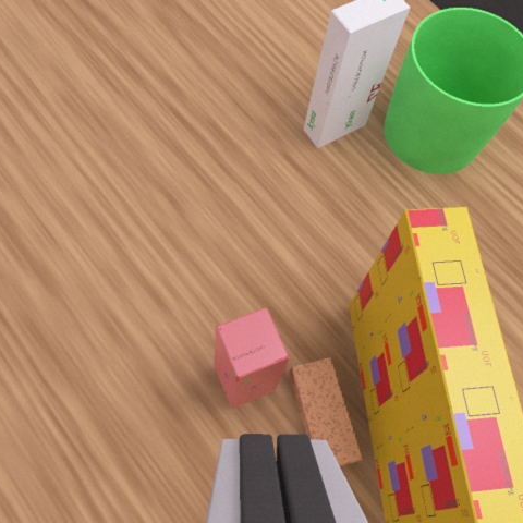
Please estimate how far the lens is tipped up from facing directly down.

25 deg

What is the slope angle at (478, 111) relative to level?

90 deg

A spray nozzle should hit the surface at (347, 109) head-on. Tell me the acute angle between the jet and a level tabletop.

0 deg

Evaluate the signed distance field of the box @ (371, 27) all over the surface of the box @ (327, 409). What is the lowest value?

163 millimeters

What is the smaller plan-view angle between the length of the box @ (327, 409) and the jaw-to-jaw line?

75 deg

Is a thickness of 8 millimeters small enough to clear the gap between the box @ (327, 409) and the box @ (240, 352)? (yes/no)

yes

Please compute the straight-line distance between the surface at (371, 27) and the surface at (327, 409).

225 millimeters

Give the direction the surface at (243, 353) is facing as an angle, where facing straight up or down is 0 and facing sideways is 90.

0 deg

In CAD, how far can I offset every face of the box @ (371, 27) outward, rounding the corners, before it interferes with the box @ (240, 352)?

161 millimeters

